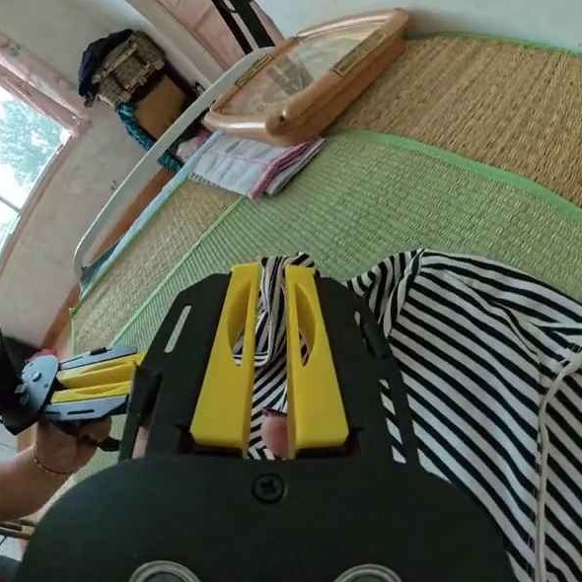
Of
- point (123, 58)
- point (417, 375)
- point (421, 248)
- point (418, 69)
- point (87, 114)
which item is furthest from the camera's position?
point (87, 114)

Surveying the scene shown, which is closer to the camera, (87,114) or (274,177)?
(274,177)

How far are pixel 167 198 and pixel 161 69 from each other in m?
1.686

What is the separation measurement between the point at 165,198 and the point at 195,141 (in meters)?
1.405

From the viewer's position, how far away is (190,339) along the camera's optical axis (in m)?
0.080

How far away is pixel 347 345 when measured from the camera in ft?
0.275

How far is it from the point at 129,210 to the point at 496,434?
331.7 centimetres

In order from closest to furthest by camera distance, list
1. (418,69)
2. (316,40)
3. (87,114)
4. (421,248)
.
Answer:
(421,248)
(418,69)
(316,40)
(87,114)

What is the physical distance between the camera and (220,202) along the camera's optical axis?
514mm

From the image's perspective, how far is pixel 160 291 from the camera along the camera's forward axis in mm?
503

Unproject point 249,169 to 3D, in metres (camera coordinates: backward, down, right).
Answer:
(-0.448, -0.211, -0.072)

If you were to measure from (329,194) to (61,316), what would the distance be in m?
3.954

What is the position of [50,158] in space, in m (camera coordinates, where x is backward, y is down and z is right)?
(-1.950, -1.327, -2.448)

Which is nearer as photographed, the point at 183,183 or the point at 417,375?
the point at 417,375

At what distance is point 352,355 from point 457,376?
0.152 m

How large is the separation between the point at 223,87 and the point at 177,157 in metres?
1.571

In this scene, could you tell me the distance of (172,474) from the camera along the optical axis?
1.82 inches

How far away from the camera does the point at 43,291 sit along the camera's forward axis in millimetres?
2560

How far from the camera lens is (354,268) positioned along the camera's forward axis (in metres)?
0.283

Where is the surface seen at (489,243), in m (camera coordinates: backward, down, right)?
(-0.206, -0.039, 0.175)

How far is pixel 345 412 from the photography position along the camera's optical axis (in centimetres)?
6.8

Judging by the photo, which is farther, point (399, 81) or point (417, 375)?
point (399, 81)

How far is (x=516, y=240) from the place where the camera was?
0.192m
